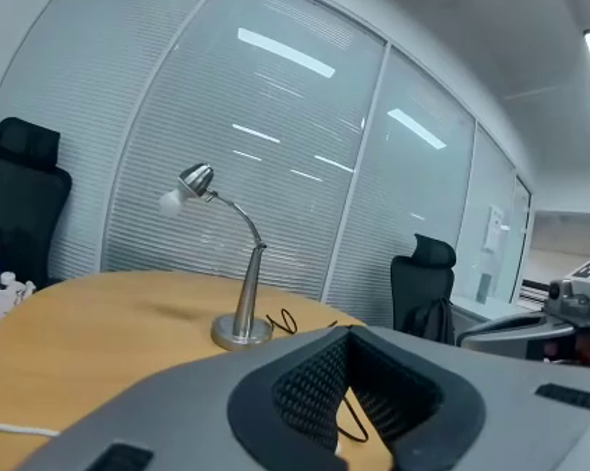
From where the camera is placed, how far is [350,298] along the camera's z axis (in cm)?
113.0

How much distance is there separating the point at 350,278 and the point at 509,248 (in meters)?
2.357

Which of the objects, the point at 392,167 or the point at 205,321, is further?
the point at 392,167

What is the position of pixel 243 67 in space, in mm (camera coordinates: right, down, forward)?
(-282, -780, 846)

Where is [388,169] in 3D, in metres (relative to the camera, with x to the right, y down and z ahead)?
(0.530, -0.390, 1.096)

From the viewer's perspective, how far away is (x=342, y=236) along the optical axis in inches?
42.04

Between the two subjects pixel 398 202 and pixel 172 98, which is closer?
pixel 172 98

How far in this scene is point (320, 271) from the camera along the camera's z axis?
1.070 meters

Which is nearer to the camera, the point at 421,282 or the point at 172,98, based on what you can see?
the point at 172,98

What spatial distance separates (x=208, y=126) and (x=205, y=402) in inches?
40.13

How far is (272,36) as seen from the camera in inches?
33.30

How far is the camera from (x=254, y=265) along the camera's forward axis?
1.625 ft

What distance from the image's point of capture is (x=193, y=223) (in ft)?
2.947

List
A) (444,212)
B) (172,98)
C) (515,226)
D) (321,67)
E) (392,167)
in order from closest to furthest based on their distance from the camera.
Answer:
(172,98)
(321,67)
(392,167)
(444,212)
(515,226)

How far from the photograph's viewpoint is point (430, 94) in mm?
1121

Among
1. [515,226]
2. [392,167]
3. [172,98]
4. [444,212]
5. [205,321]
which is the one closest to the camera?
[205,321]

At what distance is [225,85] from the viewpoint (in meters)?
0.842

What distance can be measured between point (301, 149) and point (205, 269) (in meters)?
0.702

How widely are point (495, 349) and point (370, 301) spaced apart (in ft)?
3.719

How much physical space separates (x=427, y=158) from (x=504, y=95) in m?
1.882

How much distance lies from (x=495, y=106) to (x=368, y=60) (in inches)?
70.18

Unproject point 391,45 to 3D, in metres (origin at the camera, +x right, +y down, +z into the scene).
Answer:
(0.567, -1.285, 0.991)

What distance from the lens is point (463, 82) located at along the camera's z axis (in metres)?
1.213
